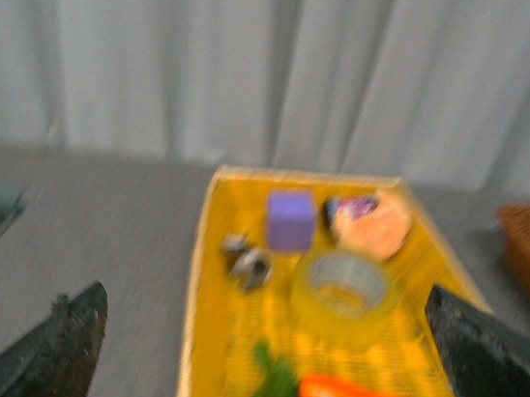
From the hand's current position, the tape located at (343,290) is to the right.
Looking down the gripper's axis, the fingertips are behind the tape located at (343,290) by 0.28 m.
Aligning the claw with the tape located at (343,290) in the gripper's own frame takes 0.13 m right and 0.24 m down.
